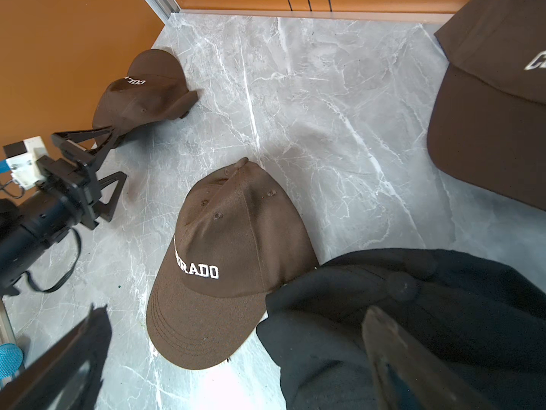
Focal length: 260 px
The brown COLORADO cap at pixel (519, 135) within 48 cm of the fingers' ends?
yes
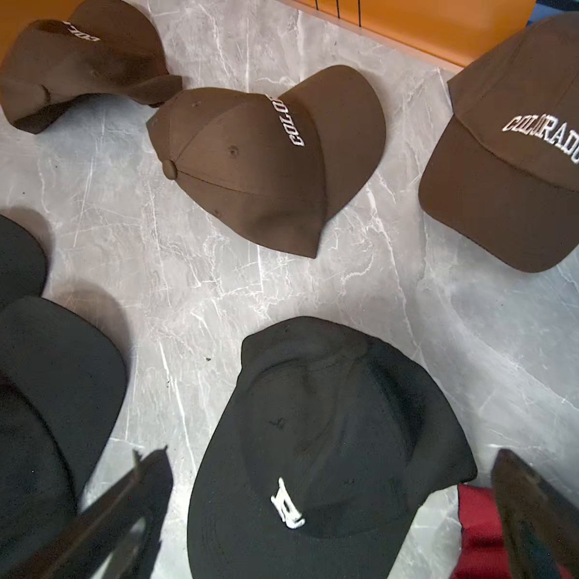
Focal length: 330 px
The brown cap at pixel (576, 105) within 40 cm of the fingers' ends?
yes
